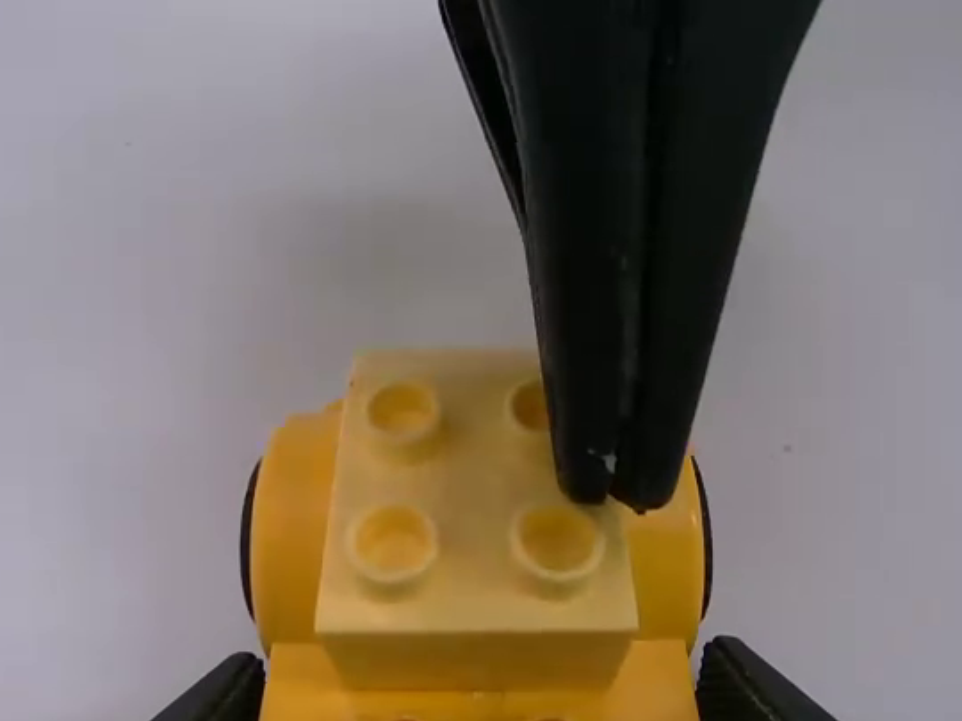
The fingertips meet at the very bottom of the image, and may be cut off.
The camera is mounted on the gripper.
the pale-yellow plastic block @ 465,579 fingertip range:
0.03 m
